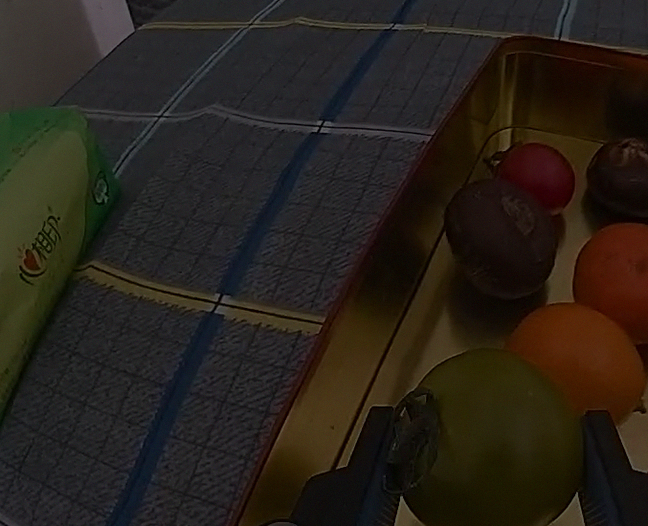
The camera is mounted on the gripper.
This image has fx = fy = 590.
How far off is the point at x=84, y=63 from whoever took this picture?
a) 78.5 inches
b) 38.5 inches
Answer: b
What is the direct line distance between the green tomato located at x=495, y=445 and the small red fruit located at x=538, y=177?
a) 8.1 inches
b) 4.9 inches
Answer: b
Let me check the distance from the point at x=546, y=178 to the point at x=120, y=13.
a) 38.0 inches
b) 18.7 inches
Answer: a
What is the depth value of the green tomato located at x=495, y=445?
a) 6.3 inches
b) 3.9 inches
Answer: b
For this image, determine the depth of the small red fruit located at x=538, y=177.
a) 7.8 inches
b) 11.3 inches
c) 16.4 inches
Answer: a
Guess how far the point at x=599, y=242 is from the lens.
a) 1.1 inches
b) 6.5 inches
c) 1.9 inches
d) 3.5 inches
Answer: b
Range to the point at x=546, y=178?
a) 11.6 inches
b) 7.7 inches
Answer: b
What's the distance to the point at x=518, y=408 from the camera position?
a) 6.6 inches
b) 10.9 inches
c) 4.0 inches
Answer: c
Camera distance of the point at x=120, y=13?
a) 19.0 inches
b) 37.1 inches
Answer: b
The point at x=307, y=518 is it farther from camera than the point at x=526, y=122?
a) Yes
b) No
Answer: b
